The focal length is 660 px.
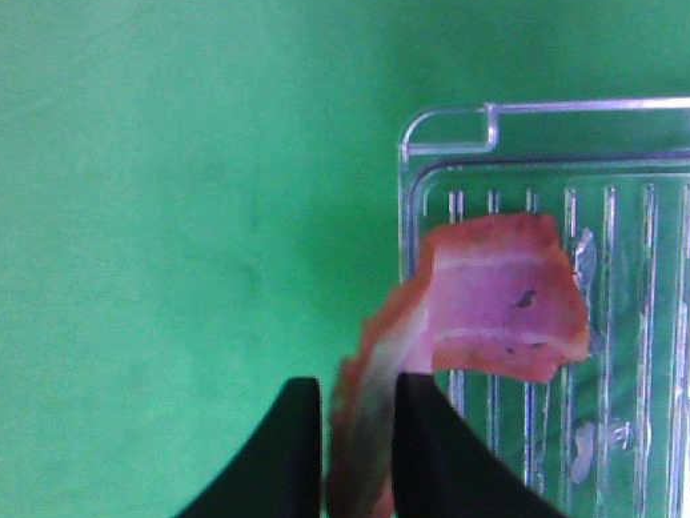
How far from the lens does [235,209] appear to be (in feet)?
0.642

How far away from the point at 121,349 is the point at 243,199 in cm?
6.0

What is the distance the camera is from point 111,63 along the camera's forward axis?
190 mm

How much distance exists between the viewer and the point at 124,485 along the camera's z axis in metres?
0.212

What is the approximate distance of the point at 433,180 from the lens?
191mm

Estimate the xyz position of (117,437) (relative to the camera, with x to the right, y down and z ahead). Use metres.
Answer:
(-0.071, 0.056, 0.209)

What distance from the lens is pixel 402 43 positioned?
186 mm

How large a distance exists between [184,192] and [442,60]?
0.084m

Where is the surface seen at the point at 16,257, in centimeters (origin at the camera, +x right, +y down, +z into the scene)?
(-9.9, 0.0, 20.1)

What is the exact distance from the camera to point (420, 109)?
189 mm

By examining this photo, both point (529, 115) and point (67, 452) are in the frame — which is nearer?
point (529, 115)

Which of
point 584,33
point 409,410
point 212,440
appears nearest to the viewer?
point 409,410

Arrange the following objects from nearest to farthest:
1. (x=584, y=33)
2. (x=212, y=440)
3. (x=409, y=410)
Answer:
1. (x=409, y=410)
2. (x=584, y=33)
3. (x=212, y=440)

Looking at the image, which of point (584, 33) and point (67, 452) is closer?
point (584, 33)

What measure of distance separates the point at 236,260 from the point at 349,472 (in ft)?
0.317

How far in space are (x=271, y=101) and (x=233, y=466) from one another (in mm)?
127

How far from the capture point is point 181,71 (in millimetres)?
190

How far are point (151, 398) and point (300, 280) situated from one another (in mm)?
60

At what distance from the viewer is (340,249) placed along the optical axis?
7.73 inches

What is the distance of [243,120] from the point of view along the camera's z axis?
191 millimetres

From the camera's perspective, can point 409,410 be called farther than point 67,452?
No

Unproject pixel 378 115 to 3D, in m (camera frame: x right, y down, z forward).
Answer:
(0.010, -0.042, 0.189)

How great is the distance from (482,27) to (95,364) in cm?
15.3
